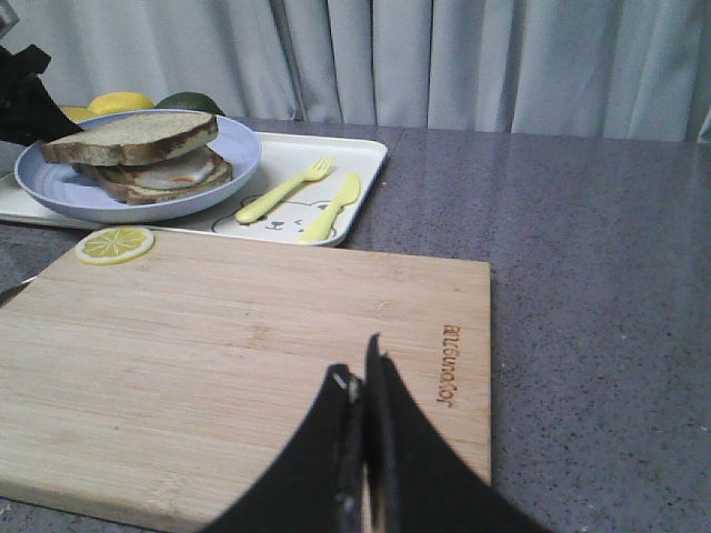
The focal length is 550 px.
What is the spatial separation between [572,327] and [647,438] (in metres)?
0.095

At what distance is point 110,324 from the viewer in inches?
14.12

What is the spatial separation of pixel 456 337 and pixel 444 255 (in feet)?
0.422

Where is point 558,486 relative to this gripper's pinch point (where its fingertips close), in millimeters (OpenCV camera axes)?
(97, 82, 152)

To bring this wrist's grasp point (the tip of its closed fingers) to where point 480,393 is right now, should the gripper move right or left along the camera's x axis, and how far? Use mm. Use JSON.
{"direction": "right", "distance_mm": 67}

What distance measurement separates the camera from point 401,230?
50.0 cm

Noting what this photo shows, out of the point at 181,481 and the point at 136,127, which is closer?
the point at 181,481

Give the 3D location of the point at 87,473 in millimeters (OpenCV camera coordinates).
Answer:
(-126, 104, 262)

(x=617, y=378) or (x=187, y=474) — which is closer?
(x=187, y=474)

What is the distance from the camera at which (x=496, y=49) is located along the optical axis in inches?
27.01

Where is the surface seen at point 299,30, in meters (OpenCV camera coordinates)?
(-0.068, -0.290, 0.715)

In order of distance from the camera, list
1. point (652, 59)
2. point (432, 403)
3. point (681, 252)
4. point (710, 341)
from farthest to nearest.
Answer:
point (652, 59)
point (681, 252)
point (710, 341)
point (432, 403)

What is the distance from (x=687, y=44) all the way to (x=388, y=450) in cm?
72.8

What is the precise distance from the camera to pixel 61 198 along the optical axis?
51.9cm

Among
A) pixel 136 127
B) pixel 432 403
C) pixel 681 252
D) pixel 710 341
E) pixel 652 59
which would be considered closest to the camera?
pixel 432 403

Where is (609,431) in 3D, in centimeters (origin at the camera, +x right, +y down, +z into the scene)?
(13.9, 9.6, 29.8)

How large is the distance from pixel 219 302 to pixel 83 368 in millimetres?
92

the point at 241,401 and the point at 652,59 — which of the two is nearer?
the point at 241,401

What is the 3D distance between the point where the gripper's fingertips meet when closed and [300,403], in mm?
189

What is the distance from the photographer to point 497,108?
719 millimetres

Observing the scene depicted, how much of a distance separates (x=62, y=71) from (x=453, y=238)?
68.3cm

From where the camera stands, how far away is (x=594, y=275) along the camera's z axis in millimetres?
431

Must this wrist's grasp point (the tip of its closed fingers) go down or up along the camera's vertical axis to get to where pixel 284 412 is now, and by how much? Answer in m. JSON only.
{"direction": "down", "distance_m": 0.052}

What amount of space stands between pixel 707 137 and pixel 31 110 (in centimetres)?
76.0

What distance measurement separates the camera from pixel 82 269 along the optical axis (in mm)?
417

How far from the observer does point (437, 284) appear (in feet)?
1.286

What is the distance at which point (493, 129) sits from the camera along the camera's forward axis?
735 mm
